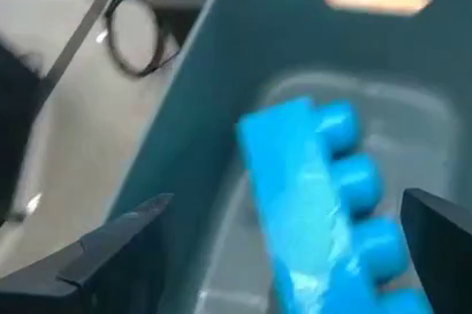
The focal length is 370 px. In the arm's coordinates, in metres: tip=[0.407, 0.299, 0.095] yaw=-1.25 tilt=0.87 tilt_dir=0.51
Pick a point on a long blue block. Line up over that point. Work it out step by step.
Long blue block: at (329, 227)
Spot straight below the gripper: (301, 250)
Gap right in the image ≈ 0.012 m
Gap up in the image ≈ 0.009 m
Image right, in the arm's axes = (cos(yaw), sin(yaw)) = (cos(-1.25), sin(-1.25)) = (0.315, -0.949)
Image up, in the arm's axes = (-sin(yaw), cos(yaw)) = (0.949, 0.315)
Move = gap right · image right + gap up · image up = 0.012 · (0.315, -0.949) + 0.009 · (0.949, 0.315) = (0.012, -0.009) m
Goal = tip + move = (0.407, 0.299) + (0.012, -0.009) = (0.419, 0.290) m
Length of the move = √(0.012² + (-0.009)²) = 0.015 m
Lined up before the move (within 0.02 m)? 0.015 < 0.02, so yes
